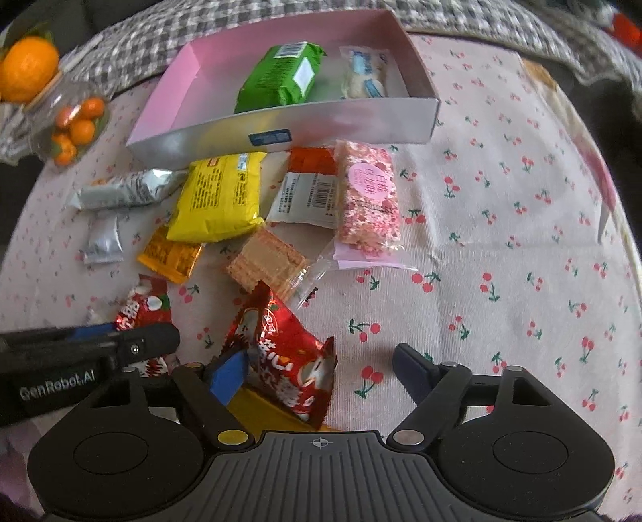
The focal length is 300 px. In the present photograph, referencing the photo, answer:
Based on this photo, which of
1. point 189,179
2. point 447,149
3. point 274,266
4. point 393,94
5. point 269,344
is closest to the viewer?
point 269,344

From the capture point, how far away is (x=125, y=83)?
0.305 metres

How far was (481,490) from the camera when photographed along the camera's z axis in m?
0.037

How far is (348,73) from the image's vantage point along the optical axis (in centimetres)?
21.9

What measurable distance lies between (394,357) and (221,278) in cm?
11.9

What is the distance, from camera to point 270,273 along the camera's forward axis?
163 mm

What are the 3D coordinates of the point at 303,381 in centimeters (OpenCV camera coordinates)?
(-0.8, 4.4, 12.0)

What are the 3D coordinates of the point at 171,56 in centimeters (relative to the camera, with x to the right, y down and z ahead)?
(-20.4, -30.0, 28.5)

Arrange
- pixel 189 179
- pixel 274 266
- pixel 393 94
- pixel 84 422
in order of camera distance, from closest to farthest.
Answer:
pixel 84 422 → pixel 274 266 → pixel 189 179 → pixel 393 94

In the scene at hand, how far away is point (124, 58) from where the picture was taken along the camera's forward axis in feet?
0.946

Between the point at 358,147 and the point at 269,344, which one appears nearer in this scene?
the point at 269,344

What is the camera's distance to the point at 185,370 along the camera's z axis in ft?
0.287

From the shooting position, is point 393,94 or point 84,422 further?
point 393,94

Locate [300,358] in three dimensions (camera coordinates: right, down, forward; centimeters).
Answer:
(-0.9, 3.5, 12.5)

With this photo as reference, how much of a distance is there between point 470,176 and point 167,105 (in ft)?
0.979

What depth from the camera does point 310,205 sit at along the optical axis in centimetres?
18.9

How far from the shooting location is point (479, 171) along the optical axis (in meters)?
0.197

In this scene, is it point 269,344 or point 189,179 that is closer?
point 269,344

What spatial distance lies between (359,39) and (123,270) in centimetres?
35.3

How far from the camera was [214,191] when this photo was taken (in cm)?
17.9

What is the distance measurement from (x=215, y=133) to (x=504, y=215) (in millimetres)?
221

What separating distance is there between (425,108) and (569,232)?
0.144 m

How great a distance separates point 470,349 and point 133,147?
0.290 m
